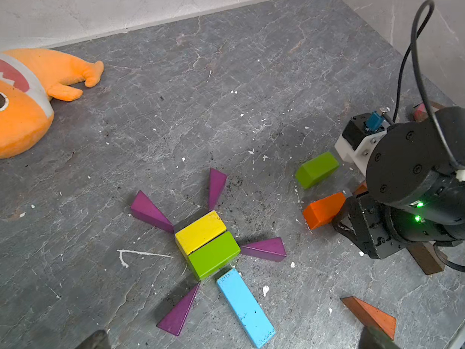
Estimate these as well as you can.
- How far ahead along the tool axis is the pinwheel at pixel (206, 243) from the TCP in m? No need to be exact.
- 0.20 m.
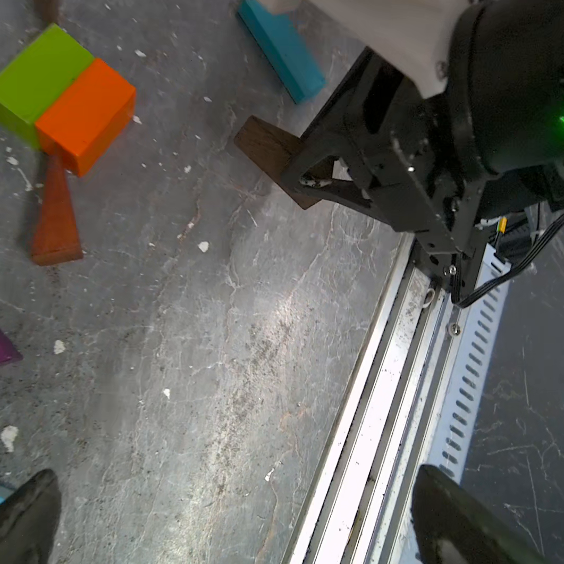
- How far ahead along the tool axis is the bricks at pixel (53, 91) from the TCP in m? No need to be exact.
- 0.17 m.
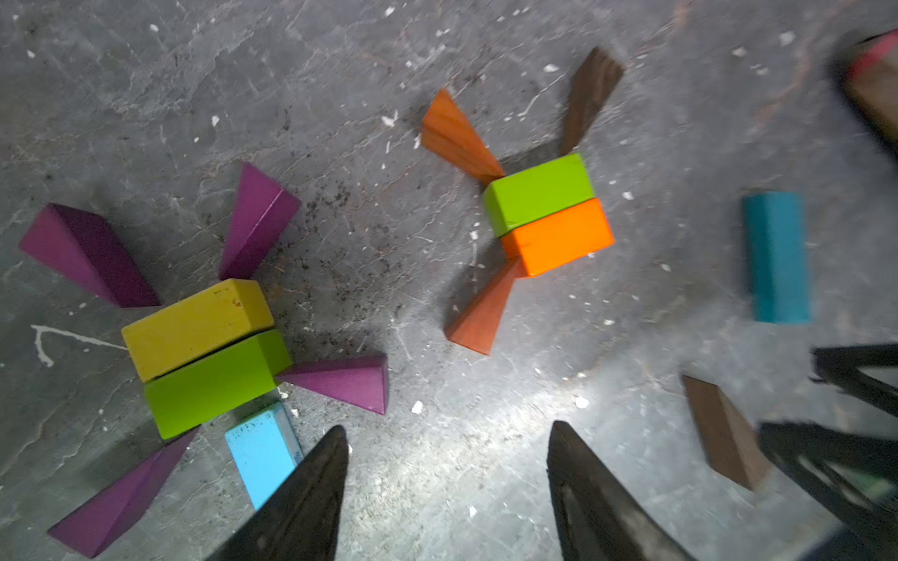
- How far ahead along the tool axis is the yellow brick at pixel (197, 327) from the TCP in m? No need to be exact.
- 0.07 m.
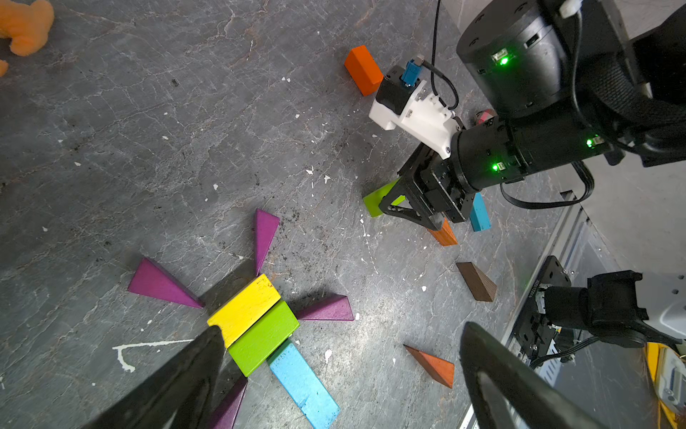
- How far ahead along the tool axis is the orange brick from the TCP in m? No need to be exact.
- 0.34 m.
